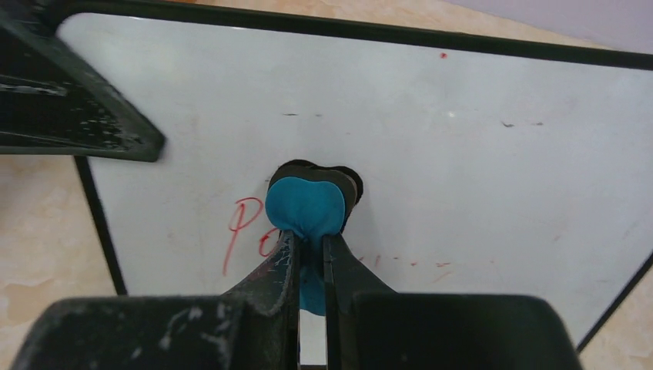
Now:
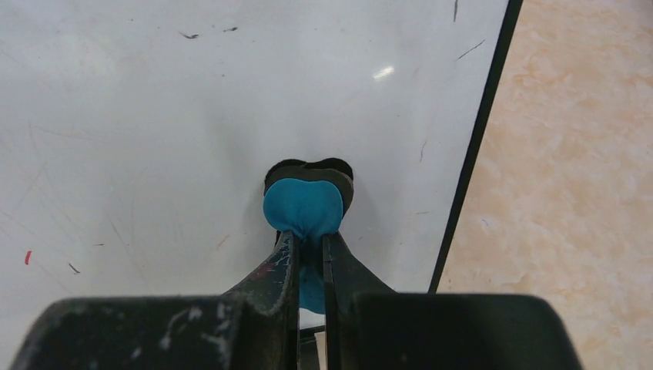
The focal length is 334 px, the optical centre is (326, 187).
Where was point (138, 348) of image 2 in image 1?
on the gripper
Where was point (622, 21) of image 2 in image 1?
out of view
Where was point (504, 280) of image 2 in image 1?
[633, 354]
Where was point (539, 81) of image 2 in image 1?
out of view
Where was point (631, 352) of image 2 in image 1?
out of view
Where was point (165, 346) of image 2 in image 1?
on the gripper
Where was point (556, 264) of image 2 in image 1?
out of view
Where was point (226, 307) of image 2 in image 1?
on the gripper
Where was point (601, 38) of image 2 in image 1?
out of view
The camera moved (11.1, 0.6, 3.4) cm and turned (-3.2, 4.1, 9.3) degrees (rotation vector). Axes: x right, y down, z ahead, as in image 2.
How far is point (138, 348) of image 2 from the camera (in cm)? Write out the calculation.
Match in image 1: it moves with the camera, so can't triangulate
Estimated depth ≈ 3.1 cm
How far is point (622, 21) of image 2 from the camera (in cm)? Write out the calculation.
Match in image 1: out of view, so can't triangulate
Estimated depth ≈ 43.7 cm
